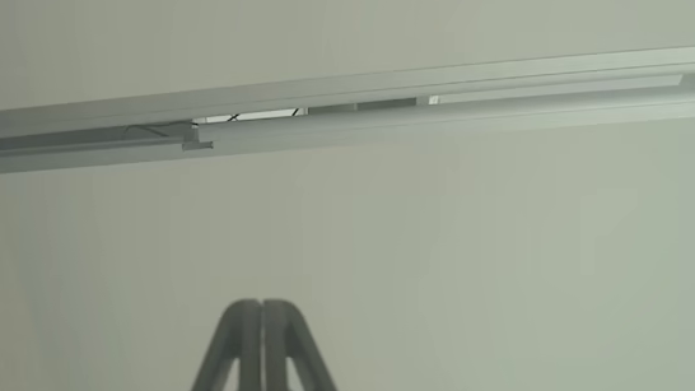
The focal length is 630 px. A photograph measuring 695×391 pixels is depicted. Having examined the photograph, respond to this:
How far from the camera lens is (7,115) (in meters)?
0.62

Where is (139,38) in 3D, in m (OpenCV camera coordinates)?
(-0.206, -0.155, 0.609)

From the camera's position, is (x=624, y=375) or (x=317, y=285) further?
(x=624, y=375)

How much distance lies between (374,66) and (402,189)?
147 millimetres

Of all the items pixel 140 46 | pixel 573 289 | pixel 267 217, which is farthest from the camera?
pixel 573 289

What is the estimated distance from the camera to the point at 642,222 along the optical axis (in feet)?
2.61

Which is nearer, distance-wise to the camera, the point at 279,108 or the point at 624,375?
the point at 279,108

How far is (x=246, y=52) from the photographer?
0.63 m

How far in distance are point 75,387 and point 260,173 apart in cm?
38.2

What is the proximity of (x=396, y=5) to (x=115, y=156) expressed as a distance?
13.03 inches

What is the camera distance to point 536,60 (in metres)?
0.68

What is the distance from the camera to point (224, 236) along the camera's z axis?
720 mm

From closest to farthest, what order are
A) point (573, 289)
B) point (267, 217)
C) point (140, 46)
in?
point (140, 46) → point (267, 217) → point (573, 289)

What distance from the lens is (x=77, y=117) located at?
63.1 centimetres

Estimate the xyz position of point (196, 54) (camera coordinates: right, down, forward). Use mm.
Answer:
(-152, -141, 625)

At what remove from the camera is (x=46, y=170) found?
0.66 m

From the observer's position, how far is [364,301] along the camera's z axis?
786 mm

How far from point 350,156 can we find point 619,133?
29.9 centimetres

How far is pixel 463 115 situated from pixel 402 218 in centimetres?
13.6

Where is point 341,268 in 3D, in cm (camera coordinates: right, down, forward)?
(-0.9, 8.9, 76.2)

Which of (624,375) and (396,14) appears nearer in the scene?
(396,14)

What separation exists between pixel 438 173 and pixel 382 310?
18.9 cm

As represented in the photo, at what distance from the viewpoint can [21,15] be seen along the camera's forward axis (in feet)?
1.90
